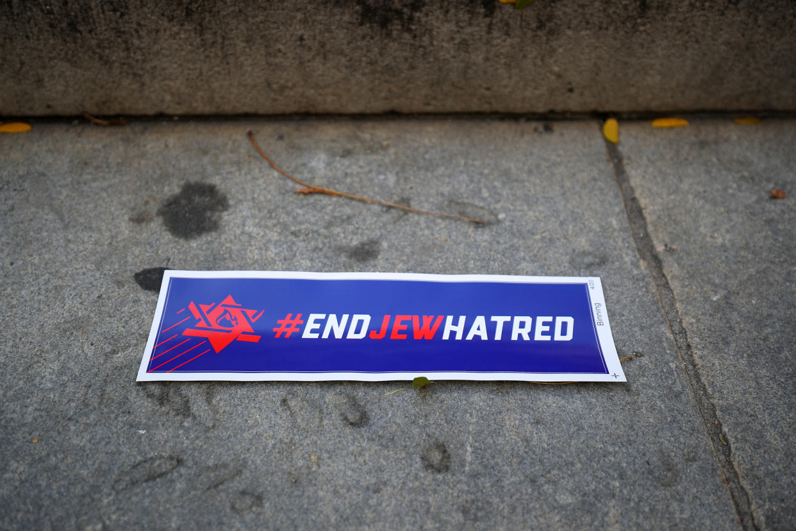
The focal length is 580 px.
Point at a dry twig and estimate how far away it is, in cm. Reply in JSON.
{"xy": [336, 193], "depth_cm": 40.8}
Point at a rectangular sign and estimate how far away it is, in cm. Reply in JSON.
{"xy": [381, 326], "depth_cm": 35.1}
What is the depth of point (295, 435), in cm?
31.1
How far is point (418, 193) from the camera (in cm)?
41.1
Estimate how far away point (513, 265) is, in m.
0.378
